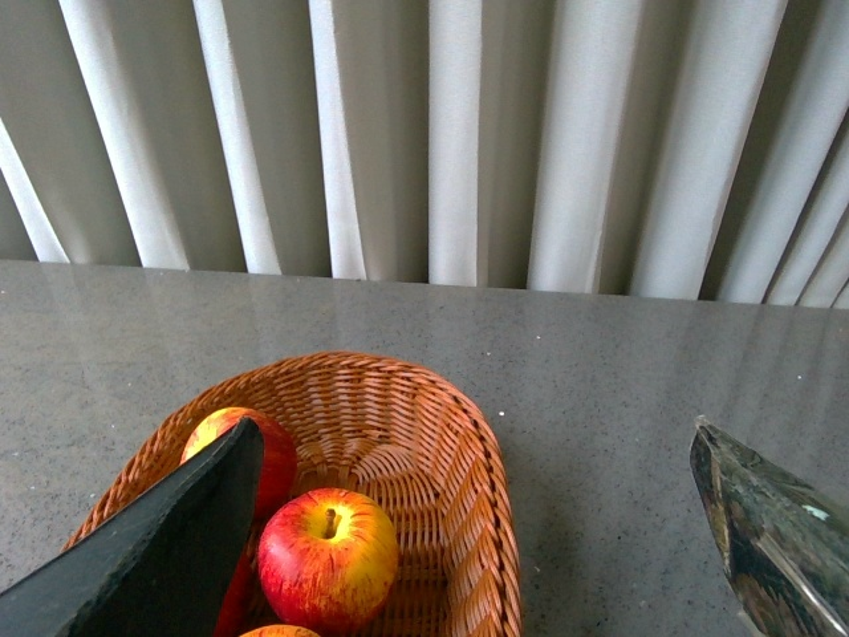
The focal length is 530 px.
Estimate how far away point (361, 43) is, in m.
0.542
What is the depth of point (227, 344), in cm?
57.7
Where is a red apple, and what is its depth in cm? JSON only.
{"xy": [328, 547], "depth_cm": 26.1}
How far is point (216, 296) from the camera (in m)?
0.673
